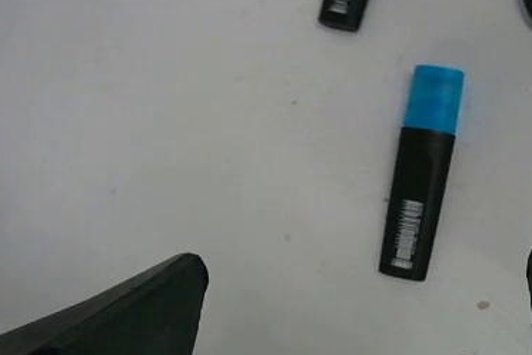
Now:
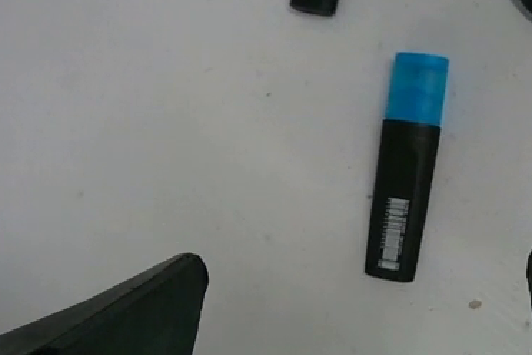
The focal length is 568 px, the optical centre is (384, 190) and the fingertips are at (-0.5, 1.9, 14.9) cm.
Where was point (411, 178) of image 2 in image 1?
[425, 182]
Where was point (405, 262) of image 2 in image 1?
[418, 262]
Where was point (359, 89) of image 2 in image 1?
[380, 99]
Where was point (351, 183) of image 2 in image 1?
[369, 187]
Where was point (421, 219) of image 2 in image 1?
[434, 222]
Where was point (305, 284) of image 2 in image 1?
[321, 281]
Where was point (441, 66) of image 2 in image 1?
[457, 79]
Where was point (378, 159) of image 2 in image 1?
[395, 164]
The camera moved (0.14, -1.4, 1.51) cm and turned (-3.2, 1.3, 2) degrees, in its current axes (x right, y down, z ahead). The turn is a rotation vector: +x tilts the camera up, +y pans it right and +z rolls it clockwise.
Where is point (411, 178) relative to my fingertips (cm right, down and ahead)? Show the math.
Match in image 1: (425, 182)
Lens distortion: small
With the camera's turn undone = (425, 182) rotated by (3.2, -1.3, -2) degrees = (411, 149)
Parallax in y = 149 - 178 = -29 px
Pixels from centre = 149 - 190 = -41 px
Depth = (focal length · move down - pixels from centre · move ahead) / parallax = (568 · (-1.4) - (-41) · 1.51) / (-29) = (-795.2 - (-61.91)) / (-29) = -733.29 / (-29) = 25.3 cm
Right of the camera = (x - centre x) · depth / focal length = (411 - 384) · 25.3 / 568 = 1.2 cm
Down from the camera = (y - centre y) · depth / focal length = (178 - 190) · 25.3 / 568 = -0.5 cm
From the fingertips = (right, down, depth) - fingertips = (1.2, -0.5, 25.3) - (-0.5, 1.9, 14.9) = (1.7, -2.4, 10.4) cm
If I closed now, would that point be between the fingertips? no
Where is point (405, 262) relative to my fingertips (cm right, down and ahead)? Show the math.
Match in image 1: (418, 262)
Lens distortion: small
With the camera's turn undone = (418, 262) rotated by (3.2, -1.3, -2) degrees = (407, 229)
Parallax in y = 229 - 262 = -33 px
Pixels from centre = 229 - 190 = 39 px
Depth = (focal length · move down - pixels from centre · move ahead) / parallax = (568 · (-1.4) - 39 · 1.51) / (-33) = (-795.2 - 58.89) / (-33) = -854.09 / (-33) = 25.9 cm
Right of the camera = (x - centre x) · depth / focal length = (405 - 384) · 25.9 / 568 = 1.0 cm
Down from the camera = (y - centre y) · depth / focal length = (262 - 190) · 25.9 / 568 = 3.3 cm
From the fingertips = (right, down, depth) - fingertips = (1.0, 3.3, 25.9) - (-0.5, 1.9, 14.9) = (1.5, 1.4, 11.0) cm
If I closed now, would that point be between the fingertips? no
